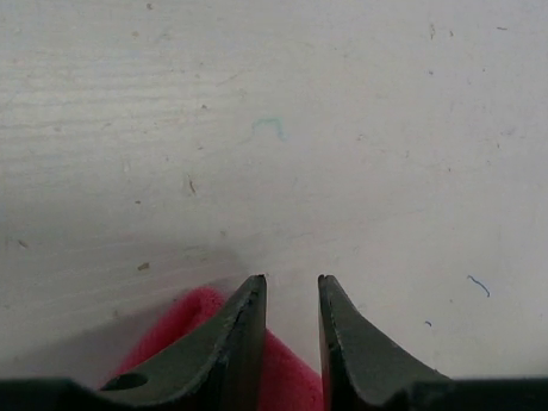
The surface at 175,91 lies at roughly 15.1 centimeters from the camera.
The surface at 504,188 sits 25.2 centimeters from the camera.
In the comparison between the surface at 203,315 and the surface at 477,143, the closer to the camera is the surface at 203,315.
Measured point to point, the surface at 477,143 and the surface at 504,188 are 3.6 centimeters apart.
In terms of distance to the camera, between the surface at 498,272 and the surface at 403,229 the larger belongs to the surface at 498,272.
The real-world distance between the surface at 403,229 and the surface at 62,155 is approximately 14.1 centimeters.
